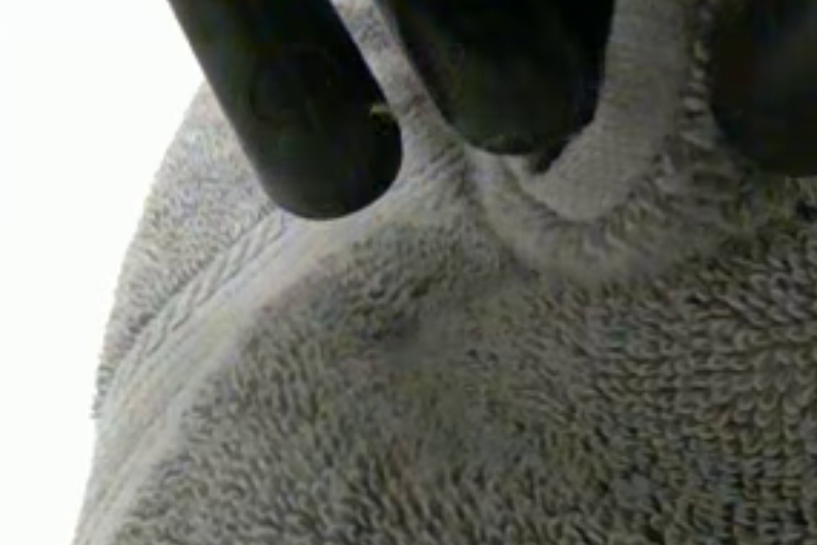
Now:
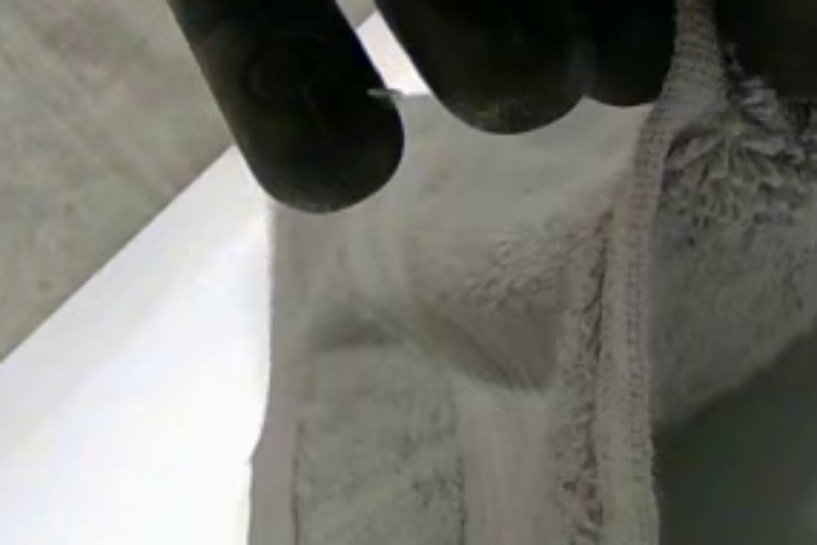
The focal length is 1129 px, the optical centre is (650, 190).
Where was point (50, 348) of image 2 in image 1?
out of view
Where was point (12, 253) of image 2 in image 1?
out of view
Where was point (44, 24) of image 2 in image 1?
out of view
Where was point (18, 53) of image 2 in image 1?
out of view
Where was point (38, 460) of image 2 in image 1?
out of view
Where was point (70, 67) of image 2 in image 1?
out of view
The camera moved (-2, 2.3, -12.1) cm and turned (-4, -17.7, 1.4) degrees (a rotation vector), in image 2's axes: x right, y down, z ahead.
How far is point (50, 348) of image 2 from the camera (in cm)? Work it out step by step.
Match in image 1: out of view, so can't triangulate
Depth by eye: about 60.9 cm
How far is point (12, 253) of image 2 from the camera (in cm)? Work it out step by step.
Match in image 1: out of view, so can't triangulate
Depth by eye: about 64.4 cm
